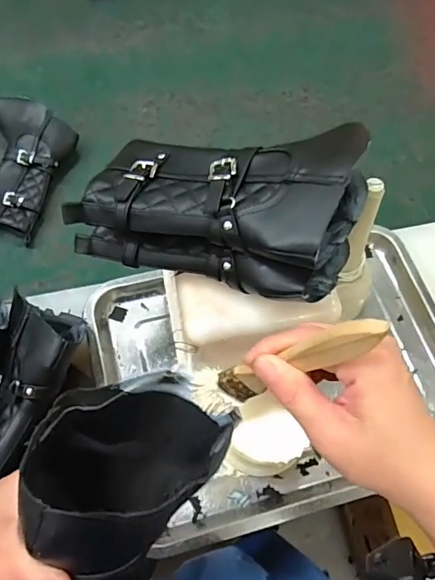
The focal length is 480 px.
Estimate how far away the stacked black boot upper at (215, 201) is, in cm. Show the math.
Edges: (62, 220), (366, 195)
Real size ≈ 22.9 cm
Size in the image = √((366 - 62)² + (220 - 195)²) = 305 px
Distance = focal length × real size / size in the image = 480 × 22.9 / 305 = 36.0 cm
